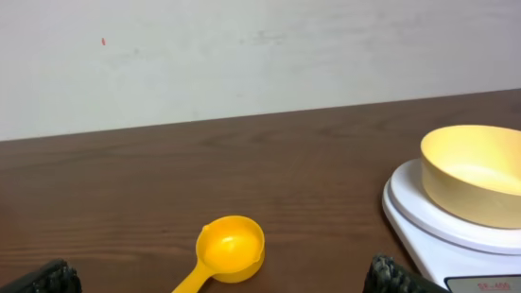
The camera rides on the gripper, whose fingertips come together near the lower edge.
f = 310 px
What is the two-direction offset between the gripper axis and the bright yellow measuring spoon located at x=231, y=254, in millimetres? To line the gripper up with the bright yellow measuring spoon located at x=231, y=254 in its own frame, it should move 8 millimetres to the right and 135 millimetres down.
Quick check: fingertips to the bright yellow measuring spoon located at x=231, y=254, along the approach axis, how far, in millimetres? In the pointing direction, the distance still to close between the jaws and the bright yellow measuring spoon located at x=231, y=254 is 163 millimetres.
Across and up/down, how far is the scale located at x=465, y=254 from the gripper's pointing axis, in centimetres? To center the scale located at x=465, y=254 on the tool axis, the gripper moves 20 centimetres to the right and 10 centimetres down.
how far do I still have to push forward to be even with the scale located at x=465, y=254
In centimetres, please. Counting only the direction the gripper points, the scale located at x=465, y=254 is ahead of the jaw tips by 12 centimetres.
